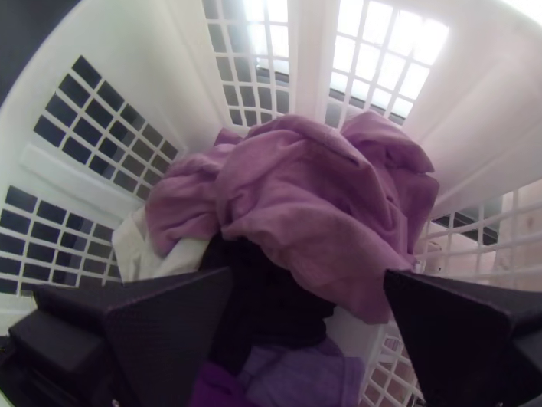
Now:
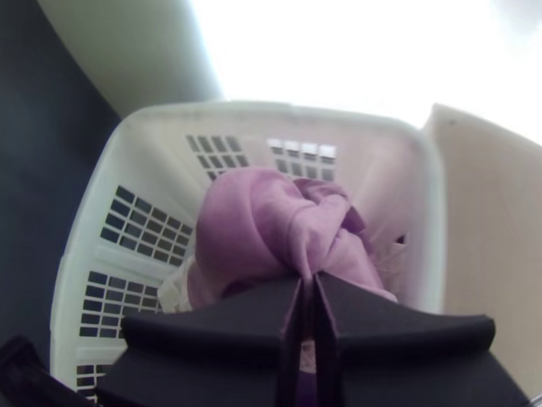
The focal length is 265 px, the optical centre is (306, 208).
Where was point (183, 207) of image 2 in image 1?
[171, 116]
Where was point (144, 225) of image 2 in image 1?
[106, 128]
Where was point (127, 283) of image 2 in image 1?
[67, 215]
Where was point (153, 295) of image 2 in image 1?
[106, 239]
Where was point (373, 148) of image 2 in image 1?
[501, 48]
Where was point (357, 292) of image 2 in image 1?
on the gripper
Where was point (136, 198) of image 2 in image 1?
[103, 81]
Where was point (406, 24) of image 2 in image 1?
out of view
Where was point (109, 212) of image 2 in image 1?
[56, 93]
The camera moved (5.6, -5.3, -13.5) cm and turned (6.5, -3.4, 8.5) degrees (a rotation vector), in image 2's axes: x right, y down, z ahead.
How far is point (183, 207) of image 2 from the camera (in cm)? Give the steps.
Same point in image 1: (171, 116)
Lens distortion: too large to triangulate
Depth ≈ 42.0 cm
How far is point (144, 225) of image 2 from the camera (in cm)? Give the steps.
Same point in image 1: (106, 128)
Lens distortion: too large to triangulate
Depth ≈ 34.7 cm
